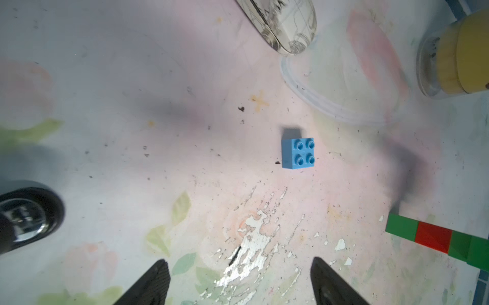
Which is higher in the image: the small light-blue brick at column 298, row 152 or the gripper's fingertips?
the small light-blue brick at column 298, row 152
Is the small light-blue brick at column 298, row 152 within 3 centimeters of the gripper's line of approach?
no
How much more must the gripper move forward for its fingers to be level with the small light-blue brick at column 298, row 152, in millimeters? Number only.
117
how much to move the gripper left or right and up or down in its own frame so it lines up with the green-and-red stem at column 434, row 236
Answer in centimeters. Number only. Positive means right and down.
+27.7, +10.8
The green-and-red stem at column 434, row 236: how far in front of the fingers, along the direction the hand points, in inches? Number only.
4.3
